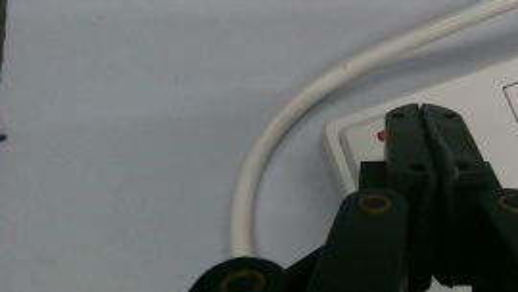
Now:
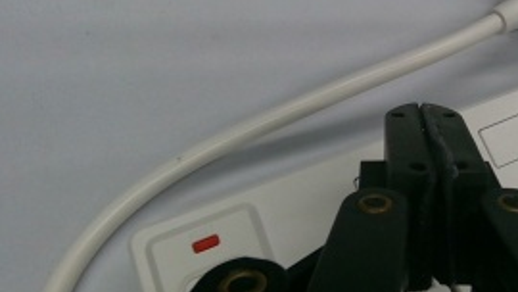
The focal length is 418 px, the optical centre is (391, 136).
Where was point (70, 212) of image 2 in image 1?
[251, 110]
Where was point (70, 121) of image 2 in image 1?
[242, 33]
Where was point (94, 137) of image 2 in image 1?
[264, 47]
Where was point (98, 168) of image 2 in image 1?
[270, 74]
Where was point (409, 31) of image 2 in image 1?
out of view
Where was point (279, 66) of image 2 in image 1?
out of view
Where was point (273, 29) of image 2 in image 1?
out of view
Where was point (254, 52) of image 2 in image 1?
out of view
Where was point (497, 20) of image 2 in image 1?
out of view
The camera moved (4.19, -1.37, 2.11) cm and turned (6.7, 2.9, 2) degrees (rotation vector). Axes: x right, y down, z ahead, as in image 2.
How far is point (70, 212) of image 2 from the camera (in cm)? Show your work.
Match in image 1: (251, 110)
Lens distortion: small
Without the rotation = (251, 110) rotated by (-6.7, -2.9, -2) degrees = (227, 164)
Parallax in x = 227 − 70 = 157 px
Pixels from centre = 227 − 391 = -164 px
Depth = (focal length × move right − pixels from centre × move ahead) / parallax = (418 × 4.19 − (-164) × 2.11) / 157 = (1751.42 − (-346.04)) / 157 = 2097.46 / 157 = 13.4 cm
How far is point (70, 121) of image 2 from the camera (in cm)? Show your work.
Match in image 1: (242, 33)
Lens distortion: small
Without the rotation = (242, 33) rotated by (-6.7, -2.9, -2) degrees = (218, 88)
Parallax in x = 218 − 70 = 148 px
Pixels from centre = 218 − 391 = -173 px
Depth = (focal length × move right − pixels from centre × move ahead) / parallax = (418 × 4.19 − (-173) × 2.11) / 148 = (1751.42 − (-365.03)) / 148 = 2116.45 / 148 = 14.3 cm
